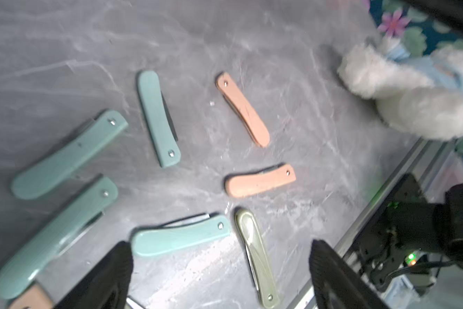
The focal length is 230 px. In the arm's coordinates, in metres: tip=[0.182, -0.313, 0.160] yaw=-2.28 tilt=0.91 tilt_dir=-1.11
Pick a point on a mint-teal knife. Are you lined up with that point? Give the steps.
Mint-teal knife: pixel (179, 237)
Spot straight below the gripper: (155, 228)
Gap right in the image: about 0.023 m
Gap up in the image: about -0.008 m
Image right, in the arm's axes = (cos(yaw), sin(yaw)) = (cos(-2.28), sin(-2.28)) = (-0.651, -0.759)
Image up, in the arm's axes = (-sin(yaw), cos(yaw)) = (0.759, -0.651)
Move = gap right * image right + gap up * image up = 0.023 * (-0.651, -0.759) + (-0.008) * (0.759, -0.651) = (-0.021, -0.012) m
Target = tip + move = (0.182, -0.313) + (-0.021, -0.012) = (0.161, -0.325) m
Distance to move = sqrt((-0.021)^2 + (-0.012)^2) = 0.024 m
Lined up (within 0.02 m)? 0.024 >= 0.02, so no
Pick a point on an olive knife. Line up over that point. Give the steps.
Olive knife: pixel (255, 256)
Spot straight below the gripper: (155, 228)
Gap right in the image: about 0.106 m
Gap up in the image: about -0.030 m
Image right, in the arm's axes = (cos(yaw), sin(yaw)) = (cos(-2.28), sin(-2.28)) = (-0.651, -0.759)
Image up, in the arm's axes = (-sin(yaw), cos(yaw)) = (0.759, -0.651)
Move = gap right * image right + gap up * image up = 0.106 * (-0.651, -0.759) + (-0.030) * (0.759, -0.651) = (-0.092, -0.061) m
Target = tip + move = (0.182, -0.313) + (-0.092, -0.061) = (0.090, -0.374) m
Distance to move = sqrt((-0.092)^2 + (-0.061)^2) = 0.110 m
Lined up to begin with (within 0.02 m)? 0.110 >= 0.02, so no
